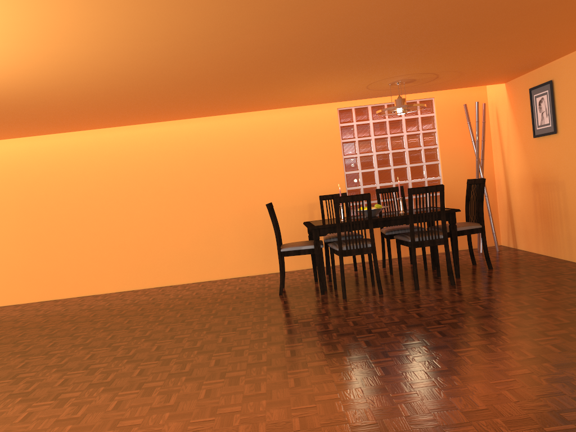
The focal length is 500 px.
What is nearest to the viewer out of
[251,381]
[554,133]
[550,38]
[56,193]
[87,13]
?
[87,13]

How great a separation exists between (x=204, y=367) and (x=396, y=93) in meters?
3.36

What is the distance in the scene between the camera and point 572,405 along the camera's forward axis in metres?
1.81

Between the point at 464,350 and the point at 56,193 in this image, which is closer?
the point at 464,350

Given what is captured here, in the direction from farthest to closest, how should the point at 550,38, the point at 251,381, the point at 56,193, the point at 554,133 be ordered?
the point at 56,193 > the point at 554,133 > the point at 550,38 > the point at 251,381

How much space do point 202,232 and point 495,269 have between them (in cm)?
298

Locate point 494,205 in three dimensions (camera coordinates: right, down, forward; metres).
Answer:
(2.31, -0.12, 5.57)

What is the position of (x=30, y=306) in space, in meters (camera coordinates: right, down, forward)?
(-2.69, 0.94, 5.22)

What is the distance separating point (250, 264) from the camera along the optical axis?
18.1ft

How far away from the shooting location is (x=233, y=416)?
2.05 meters

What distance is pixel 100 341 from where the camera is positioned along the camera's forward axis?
3475mm

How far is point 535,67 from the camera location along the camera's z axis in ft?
14.5

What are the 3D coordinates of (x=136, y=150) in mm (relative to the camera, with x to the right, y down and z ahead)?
(-1640, -709, 5396)

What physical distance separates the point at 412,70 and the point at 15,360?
11.6ft

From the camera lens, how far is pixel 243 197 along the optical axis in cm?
546

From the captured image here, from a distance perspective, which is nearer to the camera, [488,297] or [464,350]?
[464,350]

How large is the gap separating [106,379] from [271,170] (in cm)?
320

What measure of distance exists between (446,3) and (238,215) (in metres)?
3.46

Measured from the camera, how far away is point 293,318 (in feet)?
11.5

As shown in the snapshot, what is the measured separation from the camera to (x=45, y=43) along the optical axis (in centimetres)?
235

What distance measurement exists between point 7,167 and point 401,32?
14.6ft

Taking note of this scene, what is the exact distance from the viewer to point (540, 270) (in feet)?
13.5

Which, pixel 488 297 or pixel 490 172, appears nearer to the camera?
pixel 488 297
